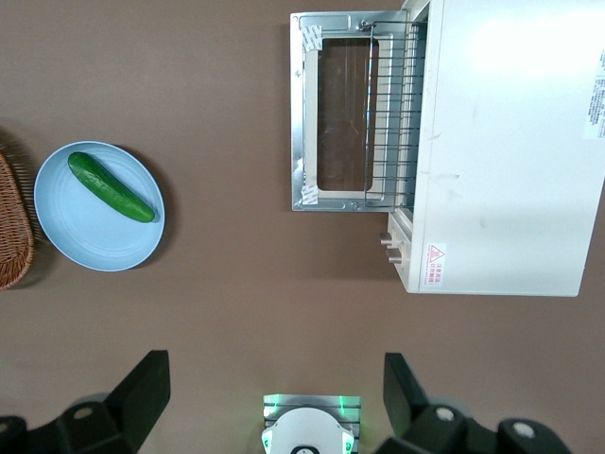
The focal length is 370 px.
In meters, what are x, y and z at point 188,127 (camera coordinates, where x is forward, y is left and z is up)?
(0.596, 0.194, 0.165)

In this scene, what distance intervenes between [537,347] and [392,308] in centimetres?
28.9

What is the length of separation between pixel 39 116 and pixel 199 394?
23.33 inches

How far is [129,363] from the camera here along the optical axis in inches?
28.75

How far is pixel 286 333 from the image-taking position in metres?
0.70

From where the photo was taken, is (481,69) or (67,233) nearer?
(481,69)

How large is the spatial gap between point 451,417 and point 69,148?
26.72 inches

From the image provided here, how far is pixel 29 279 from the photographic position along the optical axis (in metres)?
0.69

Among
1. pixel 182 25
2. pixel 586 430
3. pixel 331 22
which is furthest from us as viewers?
pixel 586 430

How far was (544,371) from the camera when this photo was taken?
697 mm

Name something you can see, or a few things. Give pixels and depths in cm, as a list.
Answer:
- cucumber (111, 186): 59.1 cm
- plate (98, 206): 63.3 cm

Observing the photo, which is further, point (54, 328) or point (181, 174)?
point (54, 328)

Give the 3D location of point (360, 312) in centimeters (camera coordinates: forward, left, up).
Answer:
(67.9, -10.0, -15.8)

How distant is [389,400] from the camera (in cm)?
12.7

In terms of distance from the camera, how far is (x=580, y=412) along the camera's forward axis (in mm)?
720

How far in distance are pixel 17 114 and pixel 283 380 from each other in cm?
67.0

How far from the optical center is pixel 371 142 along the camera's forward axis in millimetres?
595

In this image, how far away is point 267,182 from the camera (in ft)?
2.03
